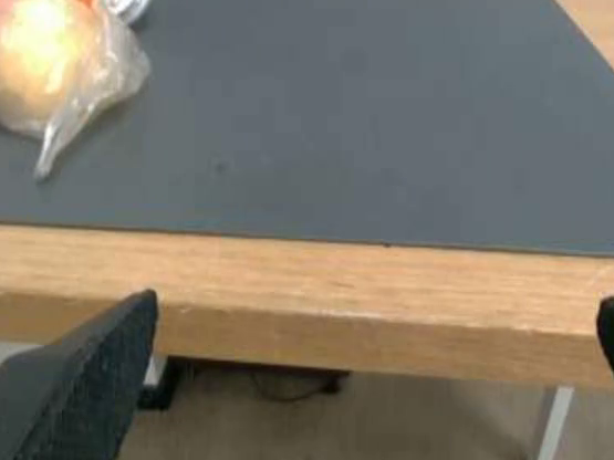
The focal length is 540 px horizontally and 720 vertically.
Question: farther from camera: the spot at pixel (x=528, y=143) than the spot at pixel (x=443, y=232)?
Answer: Yes.

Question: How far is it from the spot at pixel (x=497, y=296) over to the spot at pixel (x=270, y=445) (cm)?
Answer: 96.0

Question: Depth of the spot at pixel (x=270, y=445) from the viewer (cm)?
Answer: 108.3

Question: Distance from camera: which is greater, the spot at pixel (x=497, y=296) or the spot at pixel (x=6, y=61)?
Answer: spot at pixel (x=6, y=61)

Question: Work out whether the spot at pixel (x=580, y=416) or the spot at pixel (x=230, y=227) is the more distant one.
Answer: spot at pixel (x=580, y=416)

